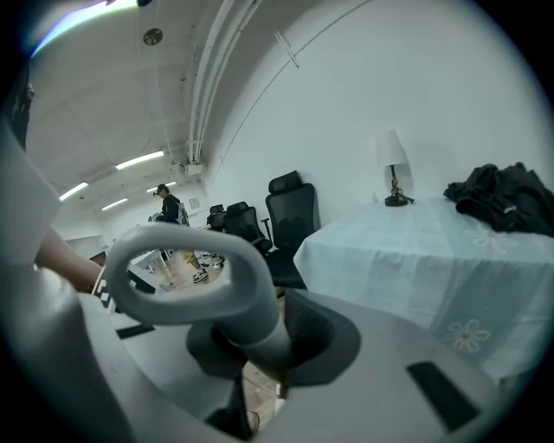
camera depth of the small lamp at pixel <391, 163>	48.0cm
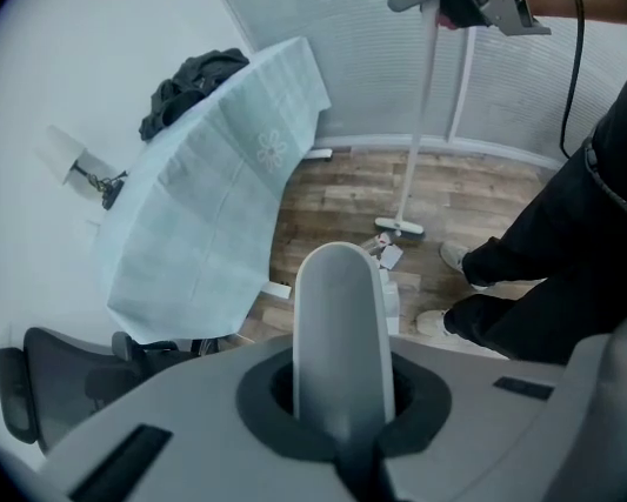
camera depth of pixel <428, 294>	70.4cm
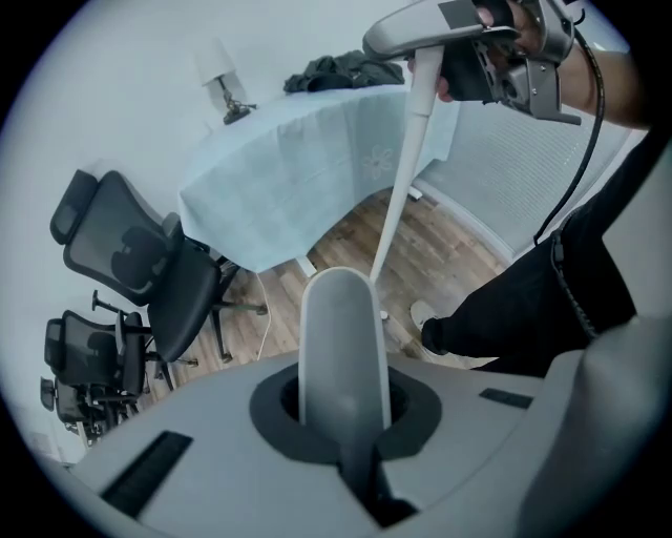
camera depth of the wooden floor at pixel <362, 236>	102.8cm
